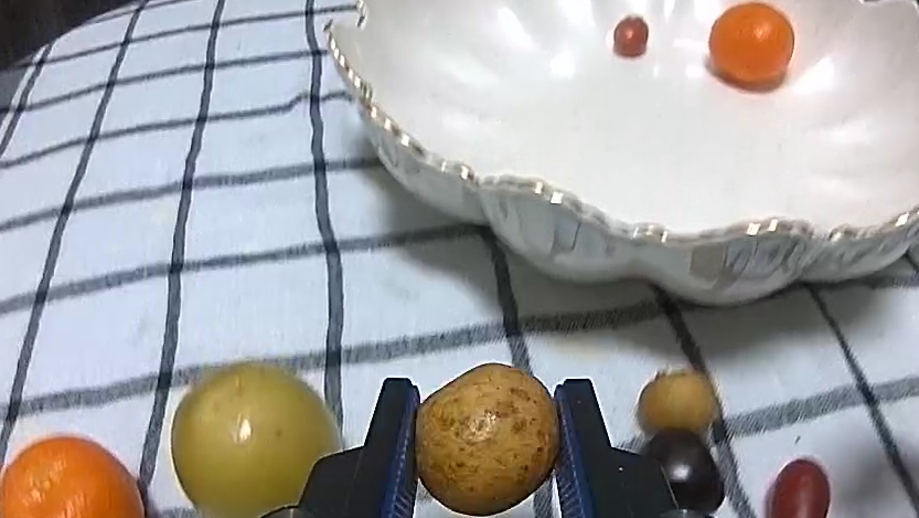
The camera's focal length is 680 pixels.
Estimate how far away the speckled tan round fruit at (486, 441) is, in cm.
11.3
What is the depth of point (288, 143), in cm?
30.8
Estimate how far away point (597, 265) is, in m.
0.200
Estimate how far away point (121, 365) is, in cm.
21.3
